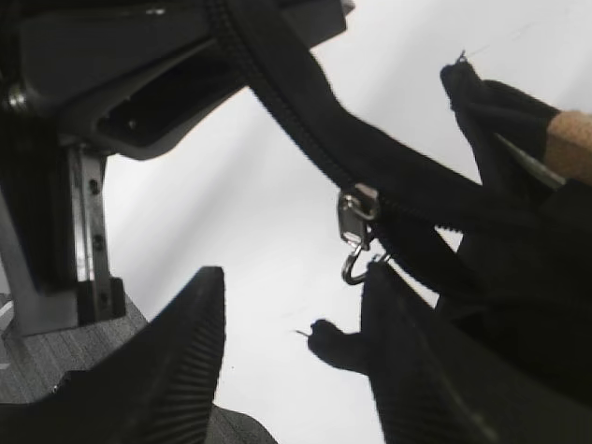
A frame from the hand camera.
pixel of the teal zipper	Not found
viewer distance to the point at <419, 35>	335 mm
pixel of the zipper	<305, 110>
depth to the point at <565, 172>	137 mm
